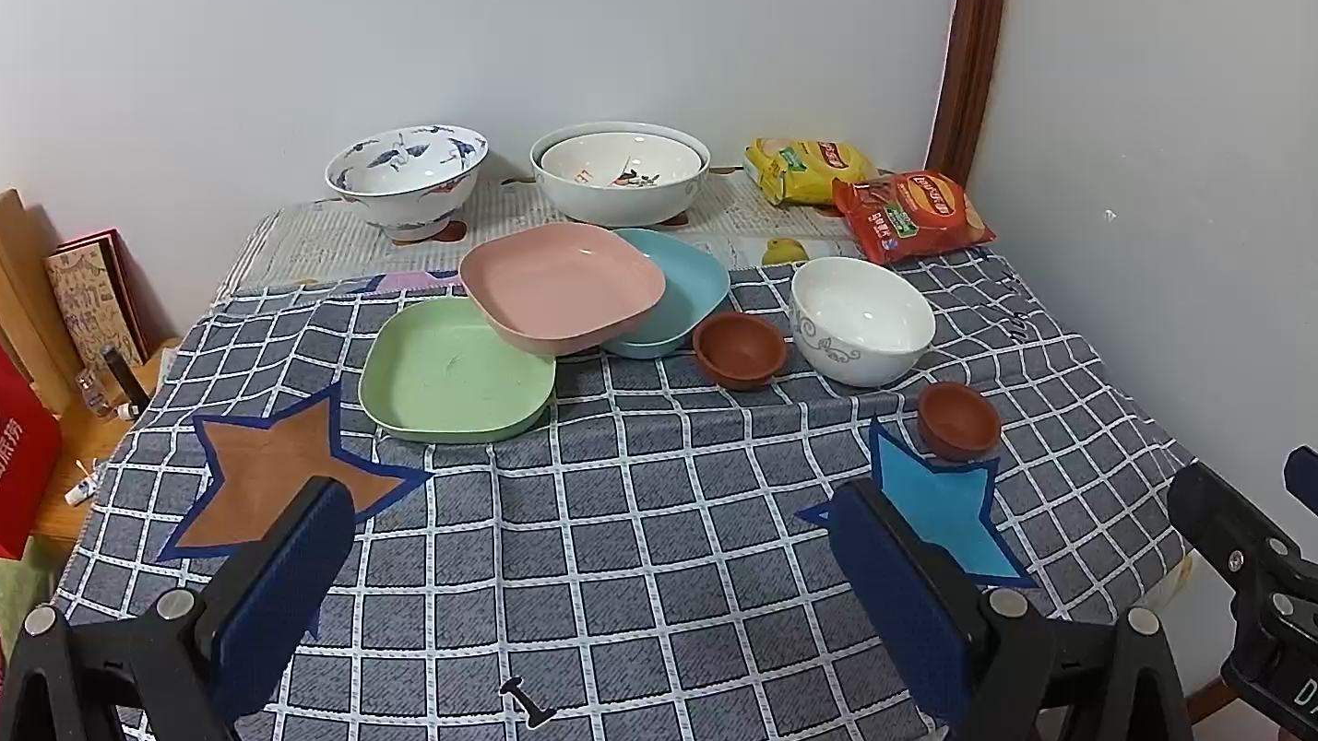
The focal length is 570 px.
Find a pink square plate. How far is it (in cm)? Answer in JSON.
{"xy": [558, 289], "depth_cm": 45.8}
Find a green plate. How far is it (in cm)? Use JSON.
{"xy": [441, 377], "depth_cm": 42.6}
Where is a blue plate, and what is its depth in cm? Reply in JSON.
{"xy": [696, 281], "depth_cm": 49.6}
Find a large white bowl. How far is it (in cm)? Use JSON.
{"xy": [860, 323], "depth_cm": 44.2}
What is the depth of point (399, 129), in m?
0.633
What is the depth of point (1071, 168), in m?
0.517
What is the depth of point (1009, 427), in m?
0.362
